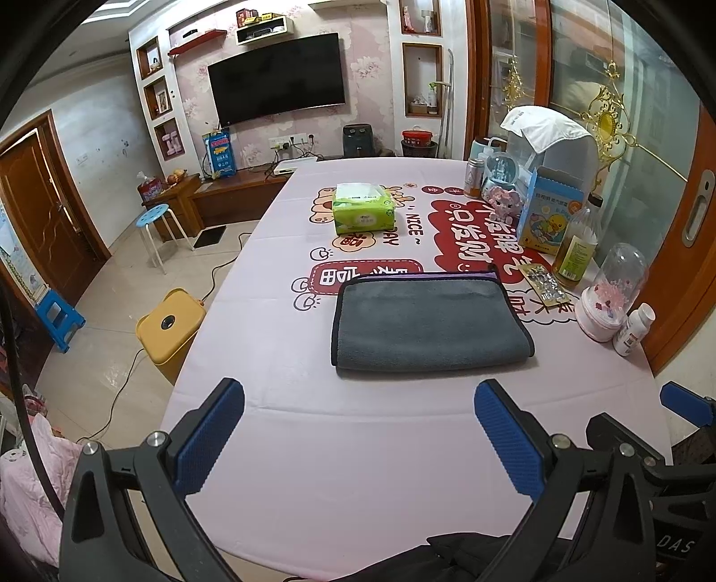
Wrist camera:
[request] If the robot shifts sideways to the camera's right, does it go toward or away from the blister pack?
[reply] toward
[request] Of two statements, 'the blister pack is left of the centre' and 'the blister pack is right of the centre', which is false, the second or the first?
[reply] the first
